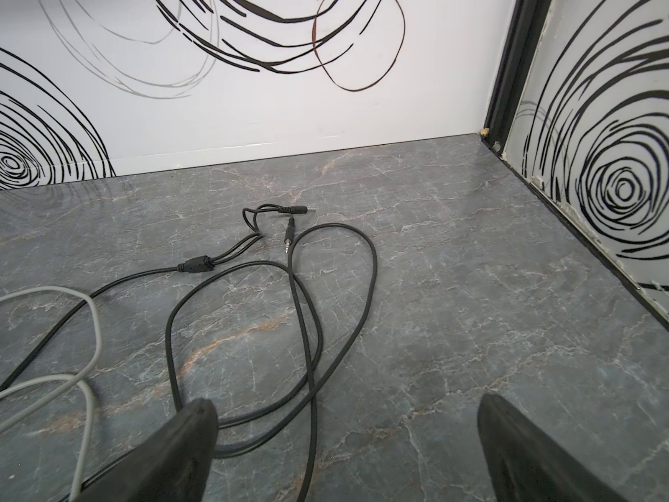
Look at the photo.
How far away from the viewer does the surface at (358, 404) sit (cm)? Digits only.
17.9
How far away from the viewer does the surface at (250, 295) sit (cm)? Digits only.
24.8
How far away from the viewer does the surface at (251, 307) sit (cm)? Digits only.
24.0
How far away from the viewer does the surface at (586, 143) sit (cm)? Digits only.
30.3
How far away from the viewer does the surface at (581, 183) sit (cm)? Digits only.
31.6
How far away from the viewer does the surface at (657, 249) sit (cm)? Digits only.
24.4
